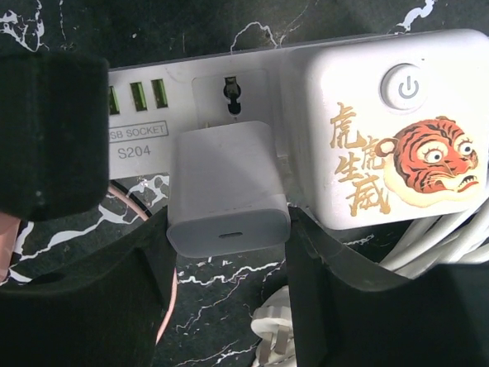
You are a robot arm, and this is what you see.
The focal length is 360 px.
If the tiger-printed adapter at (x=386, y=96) and the white charger plug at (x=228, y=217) swapped places, on which side of the white charger plug would the tiger-printed adapter then be in the image, right or left?
(A) right (B) left
B
After swapping the tiger-printed adapter with the white charger plug, is the white charger plug on the left or right side of the tiger-printed adapter, as seen by the camera?
(A) left (B) right
B
Advising a photographer using on-camera flash on two matching objects: which risks being overexposed, the white plastic power strip or the tiger-printed adapter?
(A) the tiger-printed adapter (B) the white plastic power strip
A
